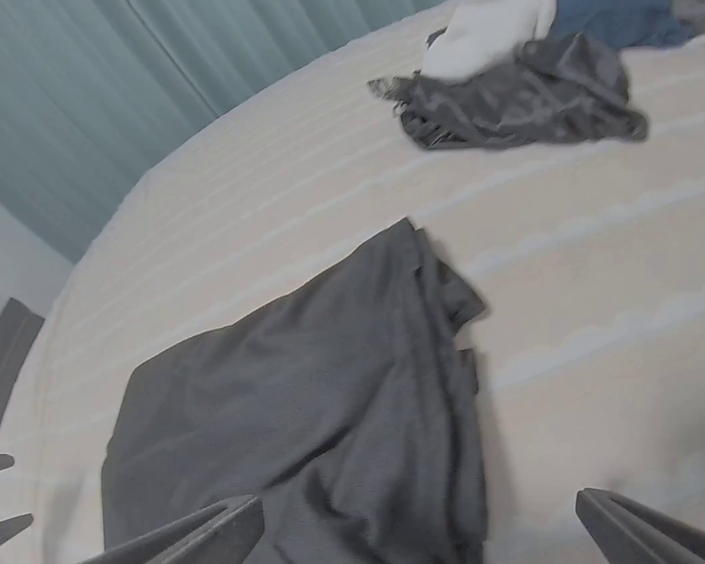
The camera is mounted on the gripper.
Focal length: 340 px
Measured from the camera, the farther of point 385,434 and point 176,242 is point 176,242.
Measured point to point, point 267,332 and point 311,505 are 11.8cm apart.
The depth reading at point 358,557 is 11.2cm.
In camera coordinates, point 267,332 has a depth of 23.0cm.
